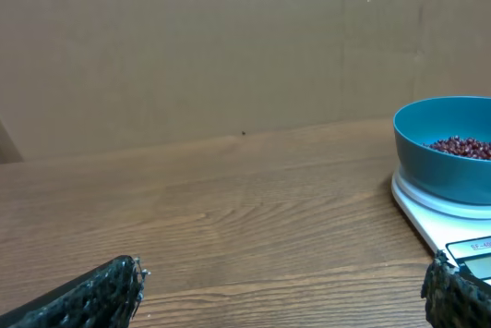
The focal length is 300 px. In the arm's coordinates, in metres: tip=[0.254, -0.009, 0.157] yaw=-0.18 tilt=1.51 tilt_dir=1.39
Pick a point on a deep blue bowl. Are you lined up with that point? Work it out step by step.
Deep blue bowl: pixel (488, 180)
Where the gripper would land if lowered vertically: below the picture
Gap right in the picture ≈ 0.178 m
Gap up in the picture ≈ 0.160 m
Picture right, in the arm's axes = (cos(yaw), sin(yaw)) = (cos(-0.18), sin(-0.18)) = (0.984, -0.179)
Picture up, in the arm's axes = (-sin(yaw), cos(yaw)) = (0.179, 0.984)
Move = gap right · picture right + gap up · picture up = 0.178 · (0.984, -0.179) + 0.160 · (0.179, 0.984) = (0.204, 0.126) m
Target = tip + move = (0.254, -0.009) + (0.204, 0.126) = (0.458, 0.117) m
Length of the move = √(0.204² + 0.126²) = 0.240 m
Lined up (within 0.02 m)? 0.240 ≥ 0.02, so no
